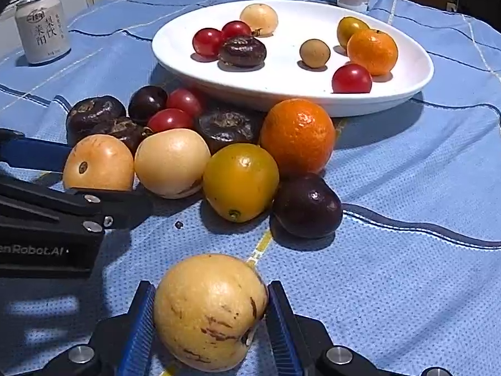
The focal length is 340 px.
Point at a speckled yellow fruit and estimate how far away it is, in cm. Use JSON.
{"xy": [210, 312], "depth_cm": 10.1}
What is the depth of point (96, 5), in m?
0.54
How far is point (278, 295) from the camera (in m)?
0.11
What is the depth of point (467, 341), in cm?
11.0
